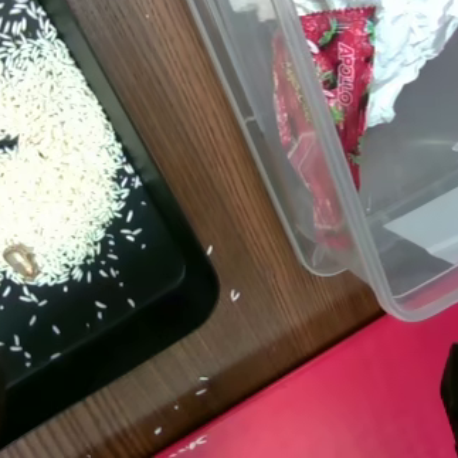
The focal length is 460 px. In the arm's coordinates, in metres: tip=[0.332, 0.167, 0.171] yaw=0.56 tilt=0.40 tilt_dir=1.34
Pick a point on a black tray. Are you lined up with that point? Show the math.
Black tray: pixel (168, 278)
Going straight down, the gripper lands at: (132, 208)
Gap right in the picture ≈ 0.020 m
Gap up in the picture ≈ -0.045 m
Picture right, in the arm's axes = (cos(yaw), sin(yaw)) = (cos(0.56), sin(0.56)) = (0.847, 0.531)
Picture up, in the arm's axes = (-sin(yaw), cos(yaw)) = (-0.531, 0.847)
Move = gap right × picture right + gap up × picture up = 0.020 × (0.847, 0.531) + (-0.045) × (-0.531, 0.847) = (0.041, -0.027) m
Target = tip + move = (0.332, 0.167) + (0.041, -0.027) = (0.373, 0.140) m
Length of the move = √(0.041² + (-0.027)²) = 0.049 m
Lined up (within 0.02 m)? 0.049 ≥ 0.02, so no
